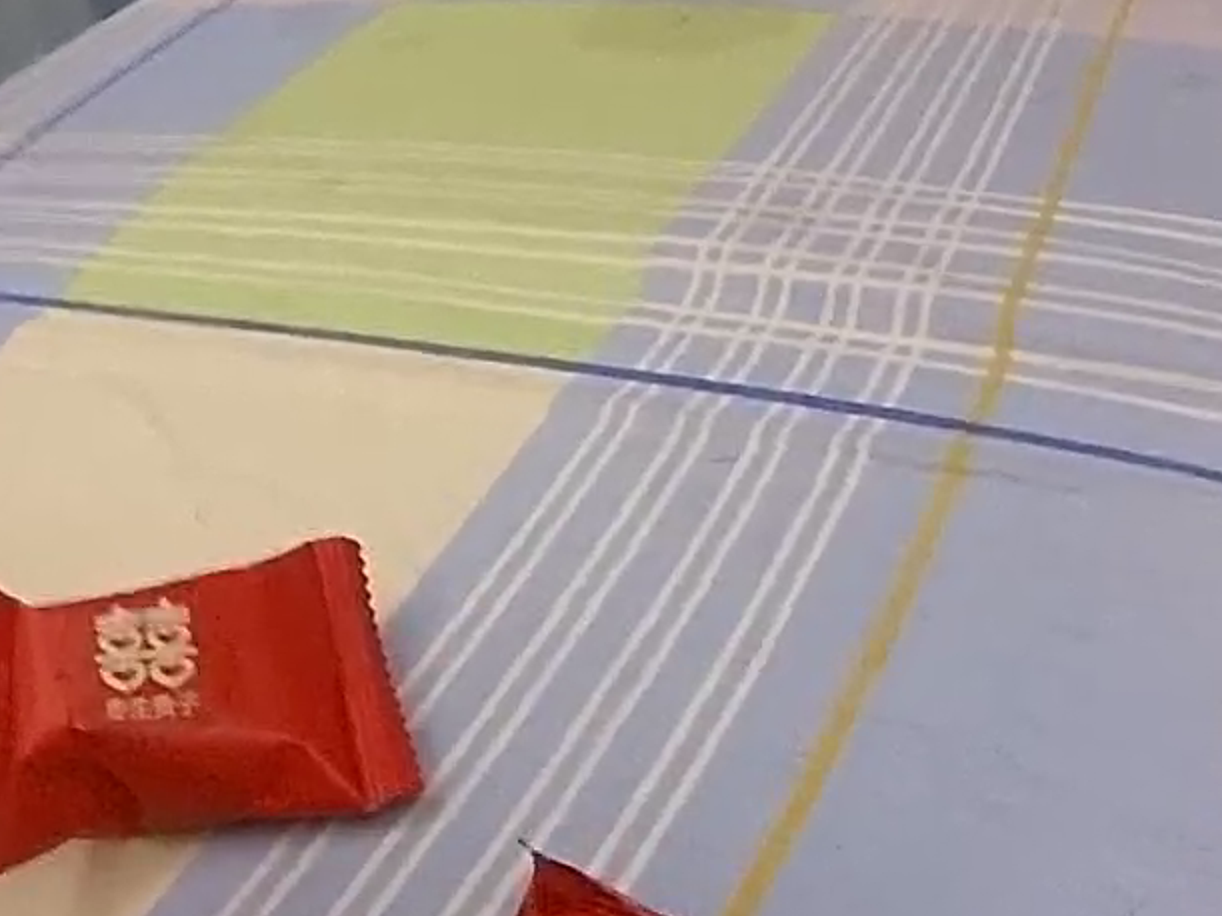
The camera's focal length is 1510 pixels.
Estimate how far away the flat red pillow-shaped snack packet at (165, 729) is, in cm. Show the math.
True span ≈ 3.6 cm
Opposite edges: (143, 587), (182, 834)
Span in the image = √((182 − 143)² + (834 − 587)²) = 250 px
Depth = focal length × true span / span in the image = 1510 × 3.6 / 250 = 21.7 cm
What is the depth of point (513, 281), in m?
0.313
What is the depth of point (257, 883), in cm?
21.2
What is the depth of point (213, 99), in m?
0.428
